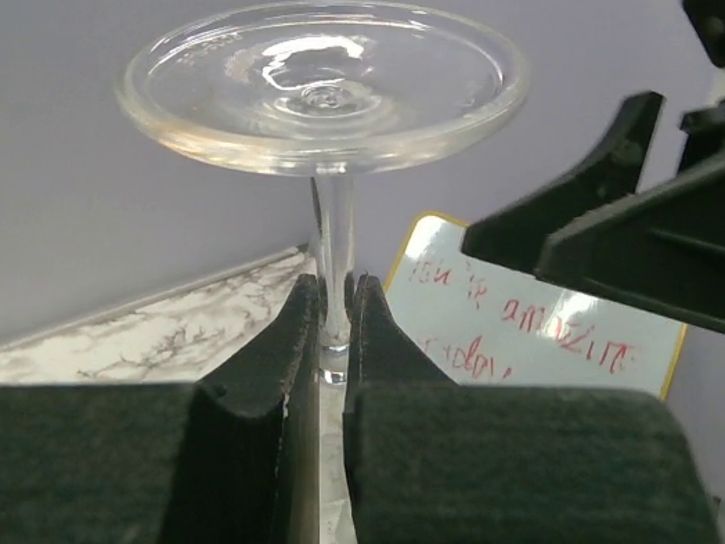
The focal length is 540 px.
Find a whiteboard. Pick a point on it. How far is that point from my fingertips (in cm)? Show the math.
Where the fingertips would meet: pixel (343, 288), depth ≈ 14.9 cm
Whiteboard: pixel (484, 320), depth ≈ 67.2 cm
Ahead = object depth - fingertip depth = 67.2 - 14.9 = 52.3 cm
Right of the fingertips ≈ 15.1 cm
Down from the fingertips ≈ 10.6 cm
Straight-line distance = √(ahead² + right² + down²) = √(52.3² + 15.1² + 10.6²) = 55.5 cm
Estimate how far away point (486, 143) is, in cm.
80.1
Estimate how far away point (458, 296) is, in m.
0.69
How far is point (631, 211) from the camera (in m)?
0.17
